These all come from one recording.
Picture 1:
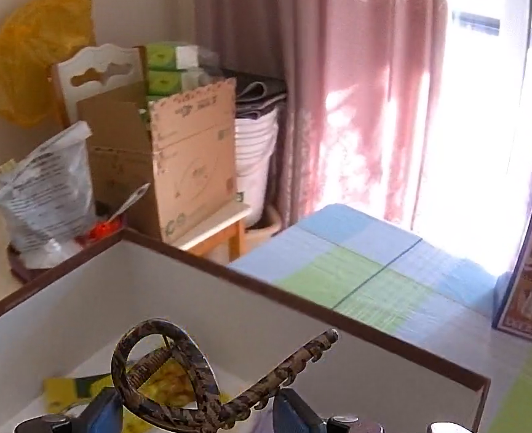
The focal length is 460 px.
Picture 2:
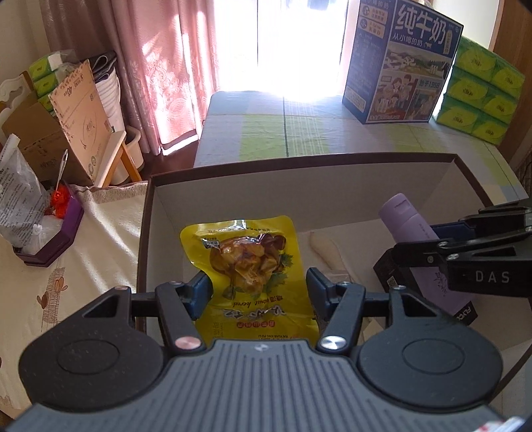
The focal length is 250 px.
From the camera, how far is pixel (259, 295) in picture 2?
Approximately 128 mm.
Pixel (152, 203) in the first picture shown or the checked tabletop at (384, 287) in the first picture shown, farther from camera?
Pixel (152, 203) in the first picture shown, I'd say.
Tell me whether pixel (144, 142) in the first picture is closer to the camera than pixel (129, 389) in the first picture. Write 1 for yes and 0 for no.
0
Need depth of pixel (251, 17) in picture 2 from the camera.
Depth: 1079 mm.
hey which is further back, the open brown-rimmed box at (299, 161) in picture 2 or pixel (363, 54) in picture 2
Pixel (363, 54) in picture 2 is deeper.
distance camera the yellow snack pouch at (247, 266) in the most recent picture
It's roughly 131 mm from the lens.
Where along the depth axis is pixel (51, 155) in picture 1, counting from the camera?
Somewhere near 1005 mm.
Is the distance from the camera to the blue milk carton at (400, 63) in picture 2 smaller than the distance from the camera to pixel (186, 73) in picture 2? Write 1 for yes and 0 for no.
1
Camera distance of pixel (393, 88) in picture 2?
About 383 mm from the camera.
